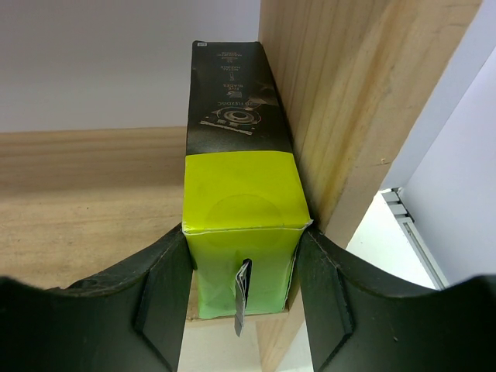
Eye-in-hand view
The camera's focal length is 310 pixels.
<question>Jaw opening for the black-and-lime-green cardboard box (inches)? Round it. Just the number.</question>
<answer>2</answer>
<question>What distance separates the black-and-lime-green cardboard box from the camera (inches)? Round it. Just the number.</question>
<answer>5</answer>
